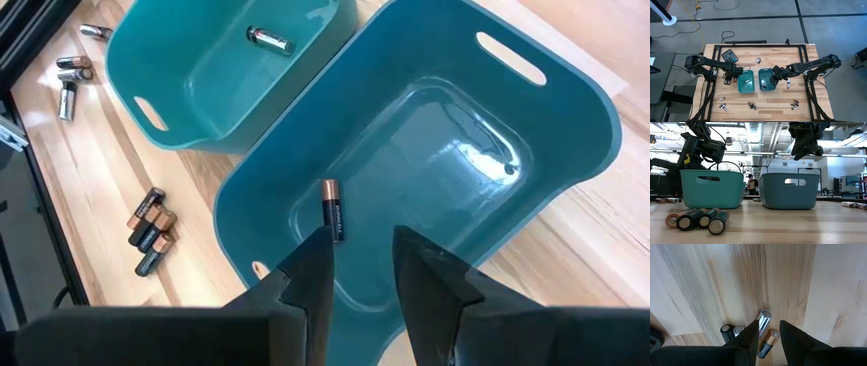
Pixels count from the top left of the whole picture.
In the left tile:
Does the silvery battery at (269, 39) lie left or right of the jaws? Left
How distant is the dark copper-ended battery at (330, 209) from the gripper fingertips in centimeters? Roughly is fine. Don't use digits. Fifteen centimetres
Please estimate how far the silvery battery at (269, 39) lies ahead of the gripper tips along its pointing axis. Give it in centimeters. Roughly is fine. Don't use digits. Twenty-four centimetres
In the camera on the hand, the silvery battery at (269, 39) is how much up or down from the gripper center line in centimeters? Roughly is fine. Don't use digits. Up by eight centimetres
